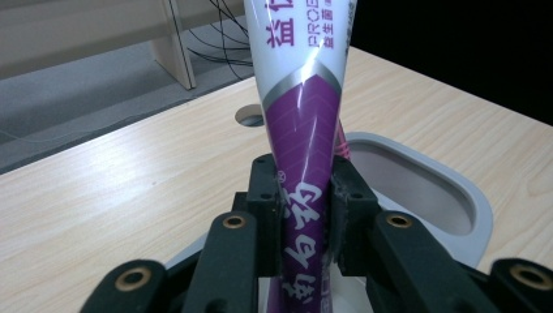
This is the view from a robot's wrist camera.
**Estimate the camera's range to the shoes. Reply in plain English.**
The camera can't see the shoes from here.

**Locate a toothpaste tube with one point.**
(x=300, y=171)

